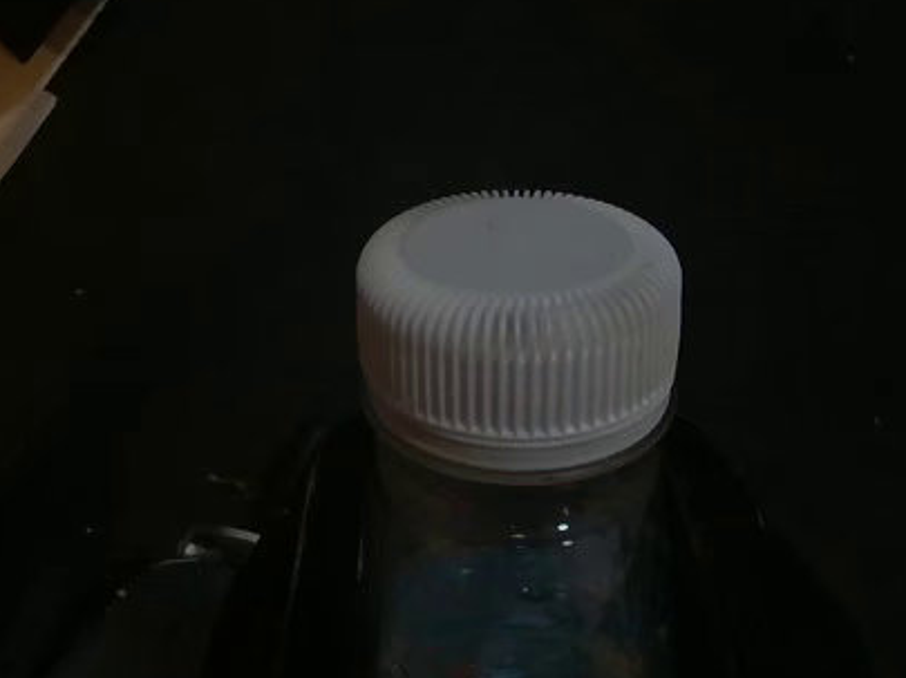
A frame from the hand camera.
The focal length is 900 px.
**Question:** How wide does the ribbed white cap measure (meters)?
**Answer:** 0.026

